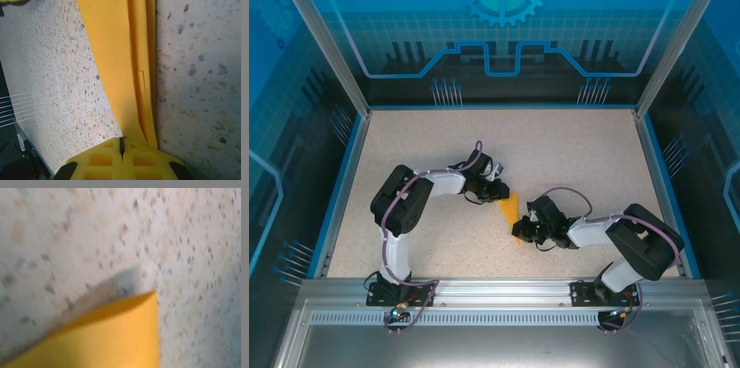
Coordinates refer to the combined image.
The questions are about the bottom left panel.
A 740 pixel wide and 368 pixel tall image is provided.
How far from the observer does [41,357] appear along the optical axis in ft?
0.29

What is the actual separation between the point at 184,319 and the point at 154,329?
28mm

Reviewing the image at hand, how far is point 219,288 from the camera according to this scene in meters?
0.16

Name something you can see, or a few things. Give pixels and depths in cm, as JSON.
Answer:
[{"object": "paper plane", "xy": [101, 343], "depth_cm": 10.1}]

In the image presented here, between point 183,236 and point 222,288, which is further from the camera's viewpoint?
point 222,288

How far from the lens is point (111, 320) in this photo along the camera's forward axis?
0.331 ft

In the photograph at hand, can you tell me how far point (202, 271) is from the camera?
0.15 m

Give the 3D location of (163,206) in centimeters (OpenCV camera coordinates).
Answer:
(1.4, -2.4, 11.8)

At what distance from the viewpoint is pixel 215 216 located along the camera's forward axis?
14.6 centimetres

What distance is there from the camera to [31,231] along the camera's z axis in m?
0.08

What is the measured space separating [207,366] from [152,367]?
0.182 ft

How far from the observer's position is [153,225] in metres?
0.12

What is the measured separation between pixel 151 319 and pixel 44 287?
0.139 ft

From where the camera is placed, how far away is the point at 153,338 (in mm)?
121

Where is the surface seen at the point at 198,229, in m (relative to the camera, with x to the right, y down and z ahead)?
(0.030, -0.019, 0.138)

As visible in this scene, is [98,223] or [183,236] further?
[183,236]

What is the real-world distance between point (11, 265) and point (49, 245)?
0.01 meters

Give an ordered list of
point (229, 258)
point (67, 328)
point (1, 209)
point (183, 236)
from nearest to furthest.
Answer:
point (1, 209) → point (67, 328) → point (183, 236) → point (229, 258)
